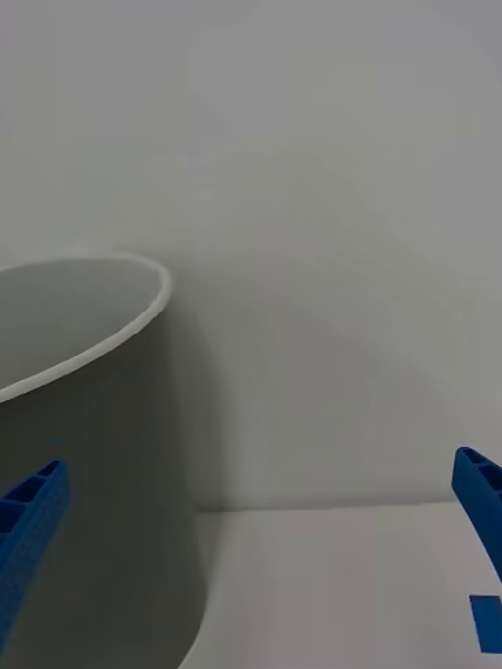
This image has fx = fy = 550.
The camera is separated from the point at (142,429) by 10 in.
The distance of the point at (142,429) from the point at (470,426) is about 10 in.
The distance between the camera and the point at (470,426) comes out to 16 in.
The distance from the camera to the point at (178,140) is 13 in.
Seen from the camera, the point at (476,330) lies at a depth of 15 in.
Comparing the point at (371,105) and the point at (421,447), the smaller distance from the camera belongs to the point at (371,105).
